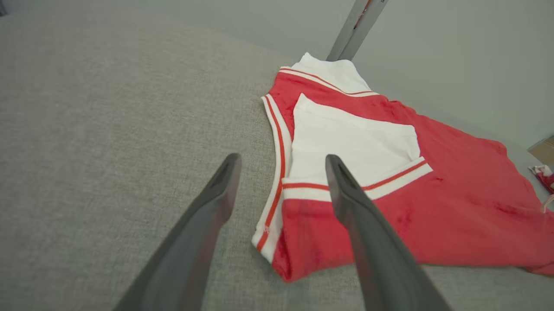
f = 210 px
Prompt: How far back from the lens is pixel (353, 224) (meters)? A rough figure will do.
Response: 0.07

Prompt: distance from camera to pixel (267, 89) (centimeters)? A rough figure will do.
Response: 24

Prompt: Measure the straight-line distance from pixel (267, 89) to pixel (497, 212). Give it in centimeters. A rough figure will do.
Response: 31

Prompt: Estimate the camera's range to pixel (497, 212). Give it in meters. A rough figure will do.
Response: 0.23

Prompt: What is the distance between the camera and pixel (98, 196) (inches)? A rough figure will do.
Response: 5

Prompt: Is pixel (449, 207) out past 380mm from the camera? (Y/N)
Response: N.

